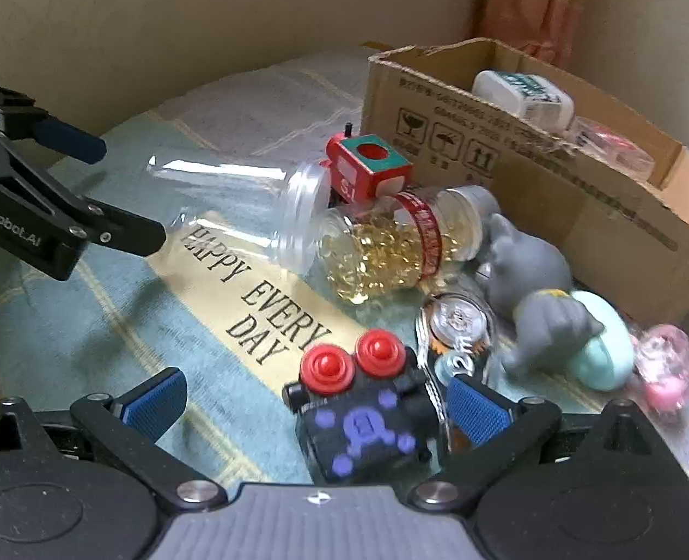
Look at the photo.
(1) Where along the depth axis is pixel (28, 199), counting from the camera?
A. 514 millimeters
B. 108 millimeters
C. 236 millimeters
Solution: B. 108 millimeters
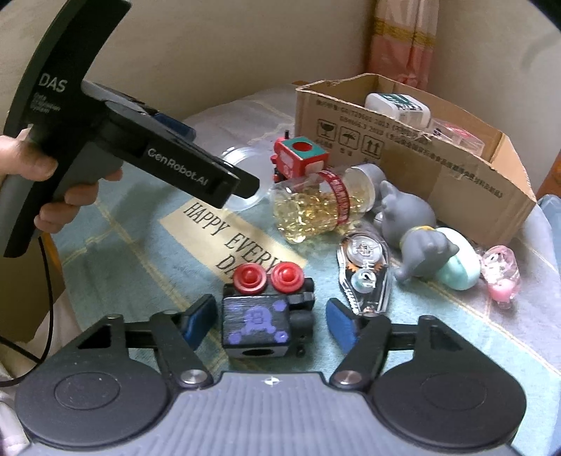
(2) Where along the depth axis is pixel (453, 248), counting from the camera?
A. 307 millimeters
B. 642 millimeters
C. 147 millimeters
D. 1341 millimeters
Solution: C. 147 millimeters
